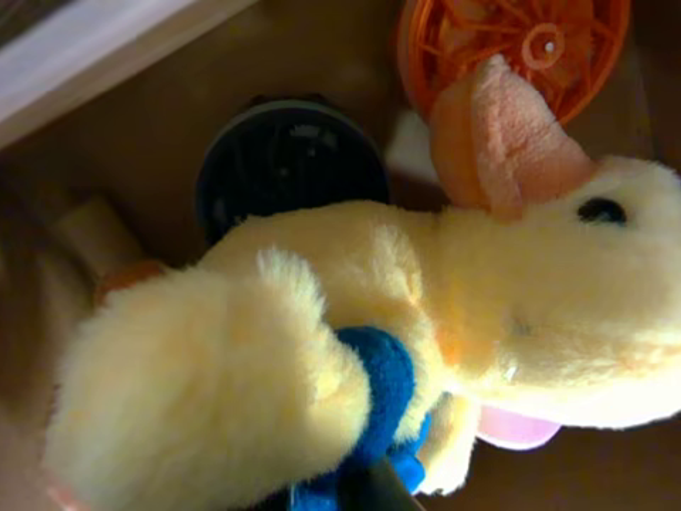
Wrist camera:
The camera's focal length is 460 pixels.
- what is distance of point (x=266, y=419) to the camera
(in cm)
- Somewhere near 6.2 cm.
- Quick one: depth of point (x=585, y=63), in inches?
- Its depth is about 5.1 in.
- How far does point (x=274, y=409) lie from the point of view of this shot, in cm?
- Roughly 6.3 cm from the viewpoint.
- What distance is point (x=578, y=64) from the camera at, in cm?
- 12.9 cm or so.
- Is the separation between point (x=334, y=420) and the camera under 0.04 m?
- No.
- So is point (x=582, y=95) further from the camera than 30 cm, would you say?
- No.
